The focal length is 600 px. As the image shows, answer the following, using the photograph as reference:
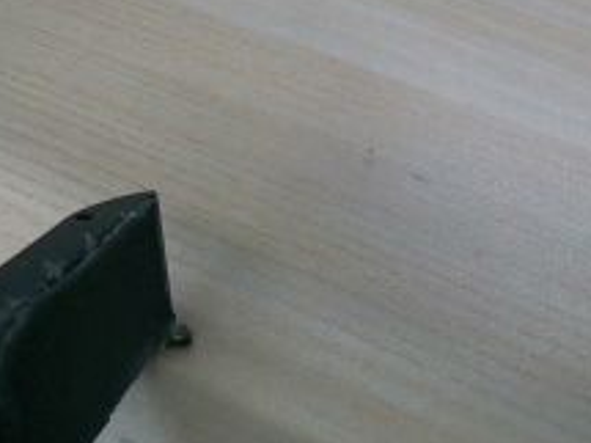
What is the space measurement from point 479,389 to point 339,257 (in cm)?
3.2

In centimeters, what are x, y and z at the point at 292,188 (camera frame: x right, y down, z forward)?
(0.0, -0.6, 11.1)

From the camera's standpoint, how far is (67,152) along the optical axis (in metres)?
0.120

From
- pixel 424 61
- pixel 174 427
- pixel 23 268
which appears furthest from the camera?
pixel 424 61

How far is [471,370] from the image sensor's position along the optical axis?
0.093 metres

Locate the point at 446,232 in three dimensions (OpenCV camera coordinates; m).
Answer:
(0.027, 0.002, 0.103)

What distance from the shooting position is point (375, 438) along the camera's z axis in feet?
0.302

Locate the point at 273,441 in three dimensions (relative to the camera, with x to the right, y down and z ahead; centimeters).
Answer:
(-0.3, 3.3, 9.4)

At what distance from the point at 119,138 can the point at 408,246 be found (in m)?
0.059

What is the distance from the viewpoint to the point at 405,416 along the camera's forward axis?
9.2cm

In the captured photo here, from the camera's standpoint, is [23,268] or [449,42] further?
[449,42]

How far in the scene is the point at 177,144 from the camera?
0.387ft

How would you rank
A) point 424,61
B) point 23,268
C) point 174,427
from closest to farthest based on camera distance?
point 23,268
point 174,427
point 424,61

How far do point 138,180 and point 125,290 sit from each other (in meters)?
0.043

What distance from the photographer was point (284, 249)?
0.349 ft

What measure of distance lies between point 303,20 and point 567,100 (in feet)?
0.188

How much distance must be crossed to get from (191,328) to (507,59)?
0.259 feet

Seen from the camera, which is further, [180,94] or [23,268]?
[180,94]

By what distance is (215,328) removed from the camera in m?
0.103

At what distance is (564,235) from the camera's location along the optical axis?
0.099 metres

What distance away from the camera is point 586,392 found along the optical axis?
0.089 m
